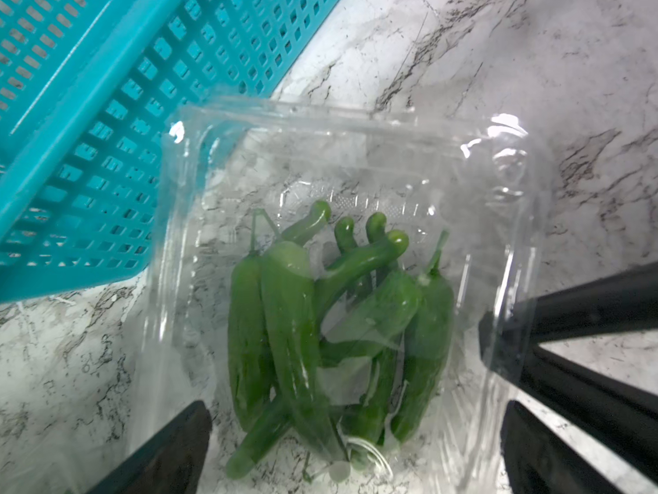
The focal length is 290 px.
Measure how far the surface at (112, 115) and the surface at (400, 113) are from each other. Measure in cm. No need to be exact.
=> 15 centimetres.
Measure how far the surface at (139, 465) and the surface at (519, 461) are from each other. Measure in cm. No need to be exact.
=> 10 centimetres.
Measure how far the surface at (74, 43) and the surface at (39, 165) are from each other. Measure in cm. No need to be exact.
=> 25 centimetres.
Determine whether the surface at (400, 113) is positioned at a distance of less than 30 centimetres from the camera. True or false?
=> True.
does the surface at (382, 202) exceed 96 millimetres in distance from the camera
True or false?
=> True.
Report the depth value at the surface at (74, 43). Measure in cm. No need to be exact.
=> 27 centimetres.
